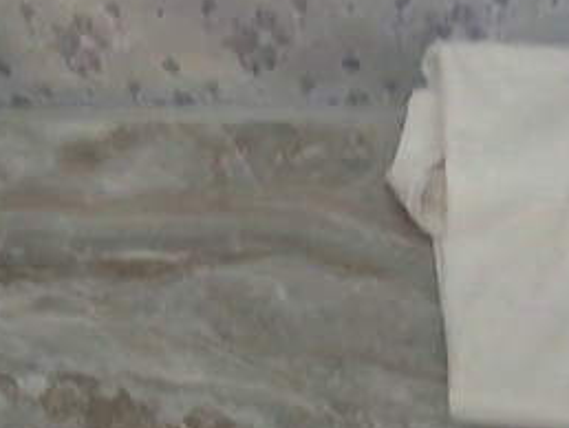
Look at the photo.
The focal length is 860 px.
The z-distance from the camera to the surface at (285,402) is 41.2cm.
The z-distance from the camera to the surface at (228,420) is 40.6cm.
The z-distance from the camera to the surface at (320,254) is 47.0cm.
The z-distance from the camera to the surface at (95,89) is 57.2cm.
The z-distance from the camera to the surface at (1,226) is 49.0cm.
